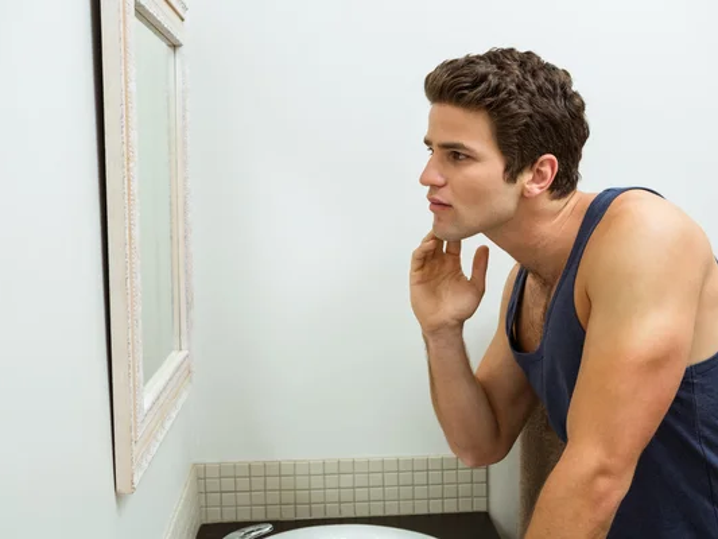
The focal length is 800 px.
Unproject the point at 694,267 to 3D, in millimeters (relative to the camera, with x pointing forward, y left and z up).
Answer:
(1020, -430, 3)

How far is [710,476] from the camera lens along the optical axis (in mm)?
1149

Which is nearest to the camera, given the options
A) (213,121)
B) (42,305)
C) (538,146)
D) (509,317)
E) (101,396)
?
(42,305)

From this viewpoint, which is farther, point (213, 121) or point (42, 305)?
point (213, 121)

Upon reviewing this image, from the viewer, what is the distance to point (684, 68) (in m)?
1.83

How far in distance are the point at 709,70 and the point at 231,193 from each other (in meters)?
1.13

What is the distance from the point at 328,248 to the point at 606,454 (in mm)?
944

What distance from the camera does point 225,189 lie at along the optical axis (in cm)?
177

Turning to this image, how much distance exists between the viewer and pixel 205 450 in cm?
184

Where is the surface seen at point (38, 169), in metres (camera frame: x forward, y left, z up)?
(0.79, 0.32, 0.10)

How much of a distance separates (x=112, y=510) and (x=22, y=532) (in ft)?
1.14

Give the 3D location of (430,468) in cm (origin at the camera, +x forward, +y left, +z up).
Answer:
(188, -17, -47)

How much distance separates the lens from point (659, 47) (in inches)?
71.7

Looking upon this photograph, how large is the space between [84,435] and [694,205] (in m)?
1.50

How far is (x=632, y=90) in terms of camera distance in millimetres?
1824

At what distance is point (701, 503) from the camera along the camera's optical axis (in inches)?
45.6

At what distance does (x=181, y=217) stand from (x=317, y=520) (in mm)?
774

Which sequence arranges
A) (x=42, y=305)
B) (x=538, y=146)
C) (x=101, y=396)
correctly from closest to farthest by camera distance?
(x=42, y=305)
(x=101, y=396)
(x=538, y=146)

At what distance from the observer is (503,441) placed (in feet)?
5.22

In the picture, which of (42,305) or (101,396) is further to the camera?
(101,396)

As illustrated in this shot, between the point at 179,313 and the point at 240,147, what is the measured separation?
1.30 feet

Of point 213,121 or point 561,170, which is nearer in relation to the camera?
point 561,170

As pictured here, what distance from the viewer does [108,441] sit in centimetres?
104
